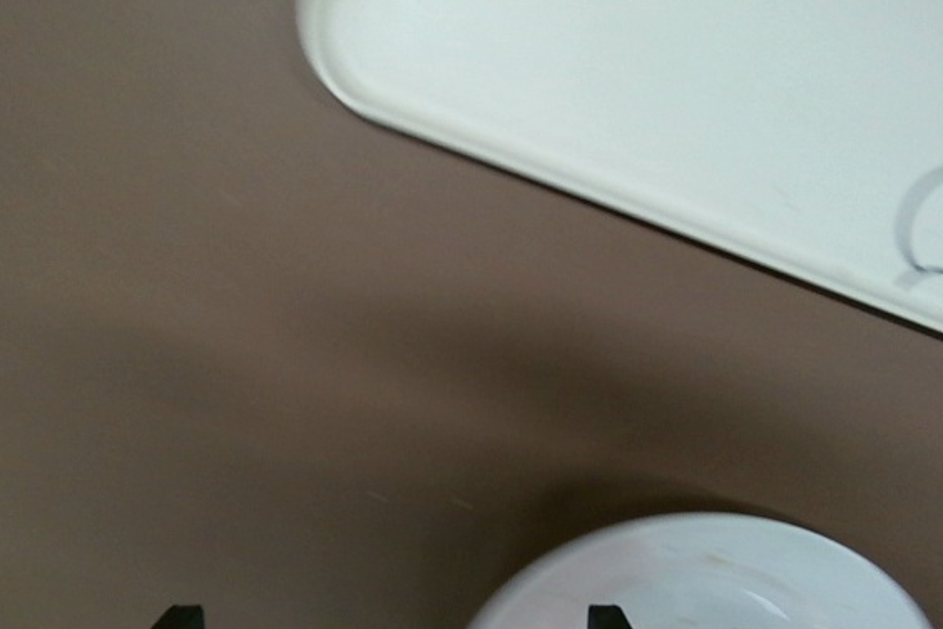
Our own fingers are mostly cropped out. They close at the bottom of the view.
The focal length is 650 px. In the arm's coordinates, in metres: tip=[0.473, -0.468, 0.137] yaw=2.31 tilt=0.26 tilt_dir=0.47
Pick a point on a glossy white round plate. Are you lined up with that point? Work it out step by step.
Glossy white round plate: pixel (751, 608)
Where the gripper would land: (437, 405)
Error right in the picture ≈ 0.147 m
Error up in the picture ≈ -0.092 m
Picture right, in the arm's axes = (cos(yaw), sin(yaw)) = (cos(2.31), sin(2.31)) = (-0.674, 0.739)
Picture up, in the arm's axes = (-sin(yaw), cos(yaw)) = (-0.739, -0.674)
Move = error right * picture right + error up * picture up = 0.147 * (-0.674, 0.739) + (-0.092) * (-0.739, -0.674) = (-0.031, 0.171) m
Goal = tip + move = (0.473, -0.468) + (-0.031, 0.171) = (0.442, -0.297) m
Length of the move = sqrt((-0.031)^2 + 0.171^2) = 0.174 m
Lined up (within 0.02 m)? 0.174 >= 0.02, so no
